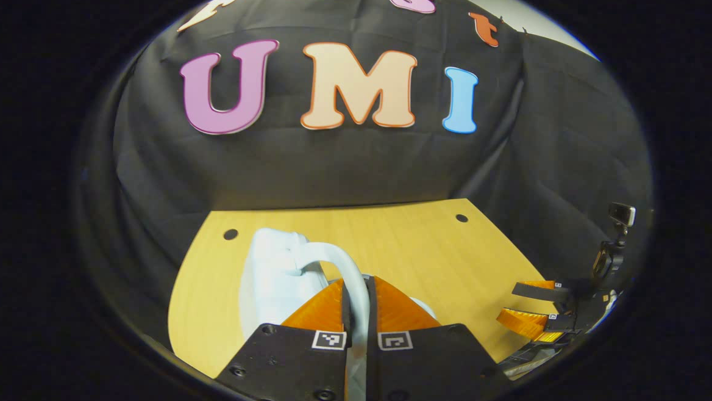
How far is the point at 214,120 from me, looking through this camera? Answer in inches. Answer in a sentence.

The z-distance from the camera to the point at 214,120 is 15.4 in.

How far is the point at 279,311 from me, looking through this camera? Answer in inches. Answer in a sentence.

The z-distance from the camera to the point at 279,311 is 4.8 in.

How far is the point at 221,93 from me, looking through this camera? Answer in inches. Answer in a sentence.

The z-distance from the camera to the point at 221,93 is 13.6 in.

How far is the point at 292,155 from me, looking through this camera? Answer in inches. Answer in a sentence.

The z-distance from the camera to the point at 292,155 is 21.1 in.

